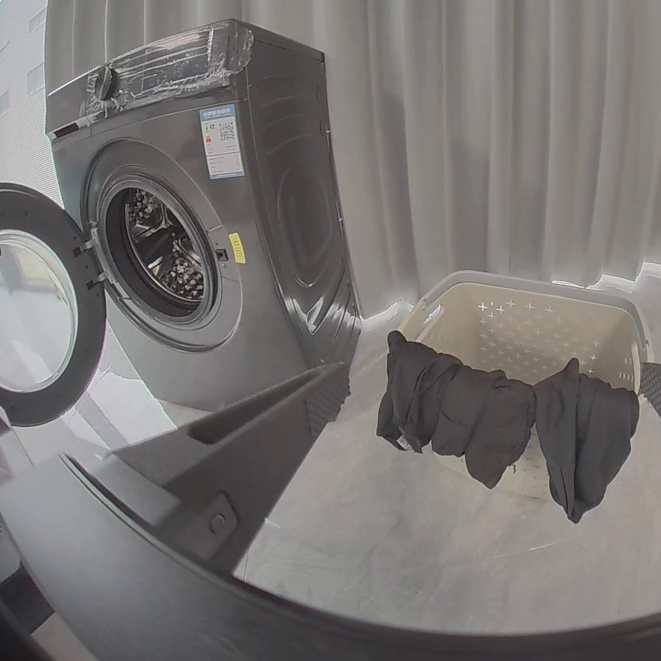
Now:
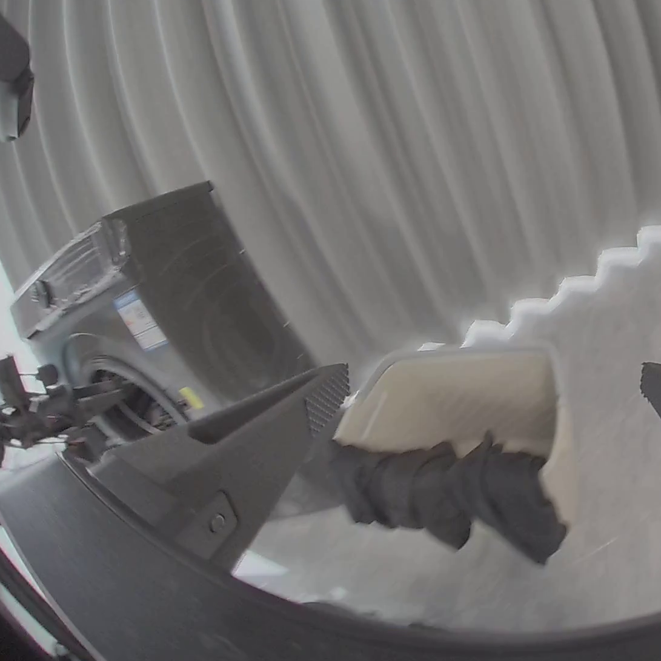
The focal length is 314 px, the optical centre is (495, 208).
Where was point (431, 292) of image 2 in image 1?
[490, 237]
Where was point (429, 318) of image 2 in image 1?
[476, 264]
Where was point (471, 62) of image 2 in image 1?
[602, 39]
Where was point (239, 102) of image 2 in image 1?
out of view
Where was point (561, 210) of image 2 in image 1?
[629, 205]
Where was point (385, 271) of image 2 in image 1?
[452, 203]
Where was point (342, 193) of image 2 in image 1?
[442, 114]
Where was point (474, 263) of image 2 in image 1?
[539, 224]
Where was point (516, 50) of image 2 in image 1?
[641, 45]
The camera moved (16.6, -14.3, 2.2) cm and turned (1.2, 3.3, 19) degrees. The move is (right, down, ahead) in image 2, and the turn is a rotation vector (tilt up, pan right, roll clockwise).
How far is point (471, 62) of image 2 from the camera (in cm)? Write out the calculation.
Match in image 1: (602, 39)
Lens distortion: too large to triangulate
Estimated depth ~ 86.4 cm
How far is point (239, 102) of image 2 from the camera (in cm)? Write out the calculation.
Match in image 1: out of view, so can't triangulate
Estimated depth ~ 70.0 cm
